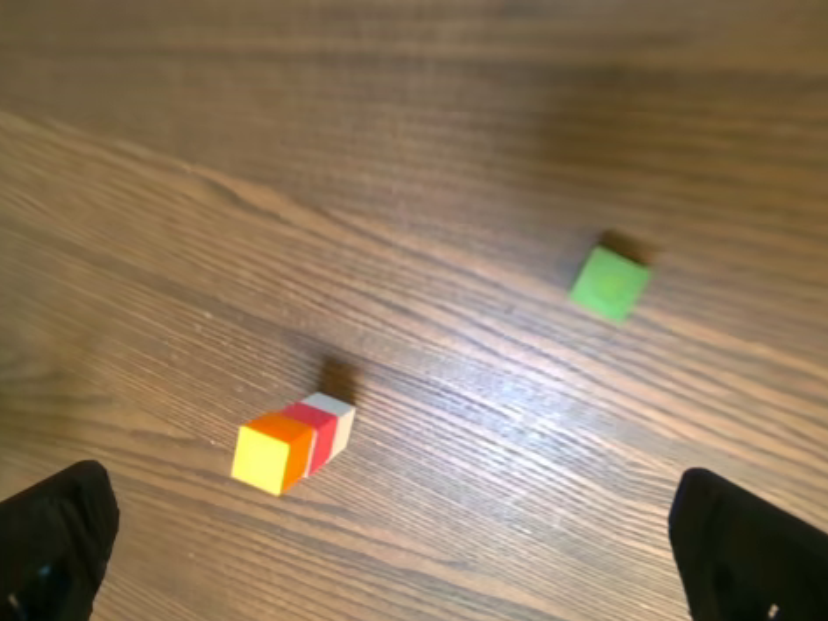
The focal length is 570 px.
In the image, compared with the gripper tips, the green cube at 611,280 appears higher.
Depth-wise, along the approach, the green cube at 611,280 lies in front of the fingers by 16.6 centimetres.
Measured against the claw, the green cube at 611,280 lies right.
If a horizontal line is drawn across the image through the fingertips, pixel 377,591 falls below it.
